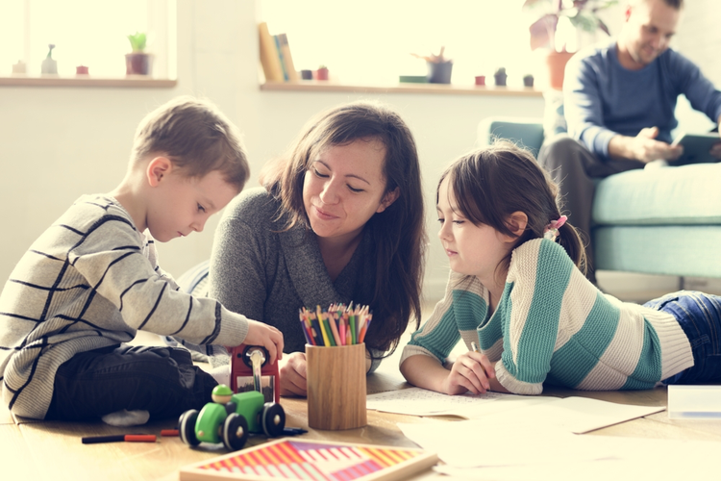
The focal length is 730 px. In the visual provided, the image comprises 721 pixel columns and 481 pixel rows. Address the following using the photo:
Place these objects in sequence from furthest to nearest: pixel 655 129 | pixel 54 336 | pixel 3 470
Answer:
pixel 655 129
pixel 54 336
pixel 3 470

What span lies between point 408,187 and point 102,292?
0.61 metres

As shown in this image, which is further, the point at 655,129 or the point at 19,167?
the point at 19,167

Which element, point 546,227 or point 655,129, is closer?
point 546,227

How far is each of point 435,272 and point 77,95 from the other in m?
1.71

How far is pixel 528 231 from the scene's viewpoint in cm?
127

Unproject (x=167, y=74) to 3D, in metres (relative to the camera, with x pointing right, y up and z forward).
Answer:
(-0.84, 0.72, 3.17)

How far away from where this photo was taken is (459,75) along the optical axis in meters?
3.71

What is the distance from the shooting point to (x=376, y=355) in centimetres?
145

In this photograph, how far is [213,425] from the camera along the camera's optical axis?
2.92ft

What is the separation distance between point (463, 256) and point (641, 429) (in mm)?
393

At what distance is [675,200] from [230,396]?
5.50 feet

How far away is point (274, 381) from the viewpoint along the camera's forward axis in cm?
108

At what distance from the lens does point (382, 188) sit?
1345 mm

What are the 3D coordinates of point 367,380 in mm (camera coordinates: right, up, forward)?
(14, -269, 1401)

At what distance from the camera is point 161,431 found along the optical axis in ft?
3.29

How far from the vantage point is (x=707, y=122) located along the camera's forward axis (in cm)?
306

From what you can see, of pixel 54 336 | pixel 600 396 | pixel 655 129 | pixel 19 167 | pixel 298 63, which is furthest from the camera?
pixel 298 63

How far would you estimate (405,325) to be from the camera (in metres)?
1.41

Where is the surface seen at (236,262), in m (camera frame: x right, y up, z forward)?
(-0.23, -0.04, 1.36)

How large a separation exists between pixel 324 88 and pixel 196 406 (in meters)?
2.31

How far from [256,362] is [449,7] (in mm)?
3020

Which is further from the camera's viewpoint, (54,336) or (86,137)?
(86,137)
